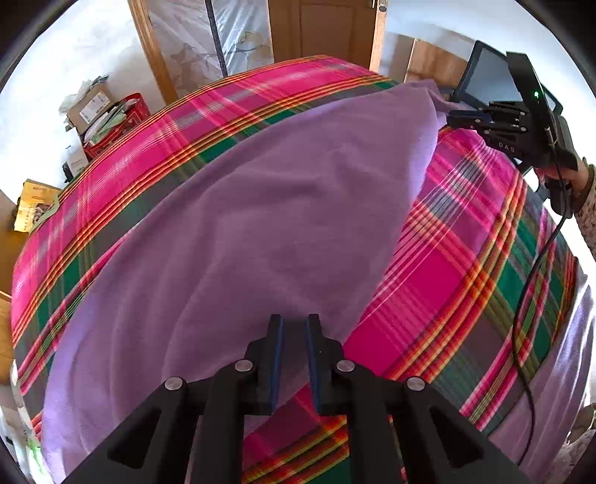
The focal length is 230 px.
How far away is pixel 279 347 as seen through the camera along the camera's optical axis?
0.092 m

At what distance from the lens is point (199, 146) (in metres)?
0.201

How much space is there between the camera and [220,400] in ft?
0.191

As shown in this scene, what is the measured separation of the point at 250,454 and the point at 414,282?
152 millimetres

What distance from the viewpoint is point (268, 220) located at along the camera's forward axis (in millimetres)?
146

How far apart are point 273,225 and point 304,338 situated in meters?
0.072

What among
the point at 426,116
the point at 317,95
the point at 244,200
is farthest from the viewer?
the point at 317,95

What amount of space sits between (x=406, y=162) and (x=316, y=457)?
226 mm

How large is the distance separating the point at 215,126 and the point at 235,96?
0.077m

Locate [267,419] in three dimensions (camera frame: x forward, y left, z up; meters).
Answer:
(0.109, 0.016, -0.091)

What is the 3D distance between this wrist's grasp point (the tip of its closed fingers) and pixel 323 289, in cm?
2.5

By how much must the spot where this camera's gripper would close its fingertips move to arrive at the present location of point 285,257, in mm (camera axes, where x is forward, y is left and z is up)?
(6, 6, 37)

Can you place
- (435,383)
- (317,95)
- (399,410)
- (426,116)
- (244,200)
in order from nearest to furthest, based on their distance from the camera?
1. (399,410)
2. (435,383)
3. (244,200)
4. (426,116)
5. (317,95)

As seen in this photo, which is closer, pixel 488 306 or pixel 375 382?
pixel 375 382

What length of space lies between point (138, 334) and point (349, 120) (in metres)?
0.258

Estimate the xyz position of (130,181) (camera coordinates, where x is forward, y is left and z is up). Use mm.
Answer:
(190, 180, 88)

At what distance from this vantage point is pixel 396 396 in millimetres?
65

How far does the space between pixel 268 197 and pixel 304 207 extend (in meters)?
0.026

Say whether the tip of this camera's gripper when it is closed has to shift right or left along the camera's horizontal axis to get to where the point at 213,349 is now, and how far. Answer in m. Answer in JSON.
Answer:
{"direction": "left", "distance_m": 0.047}

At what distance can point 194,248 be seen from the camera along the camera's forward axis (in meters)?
0.141

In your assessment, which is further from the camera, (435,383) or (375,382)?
(435,383)

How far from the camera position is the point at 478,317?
12.4cm

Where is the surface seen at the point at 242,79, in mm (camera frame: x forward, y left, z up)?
(272, 85, 292)

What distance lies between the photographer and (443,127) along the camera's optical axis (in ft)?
0.680

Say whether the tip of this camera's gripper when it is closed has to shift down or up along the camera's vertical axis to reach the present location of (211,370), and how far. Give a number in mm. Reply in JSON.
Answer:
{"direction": "down", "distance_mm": 28}

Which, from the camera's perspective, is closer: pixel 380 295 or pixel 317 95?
pixel 380 295

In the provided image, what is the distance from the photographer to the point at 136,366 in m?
0.115
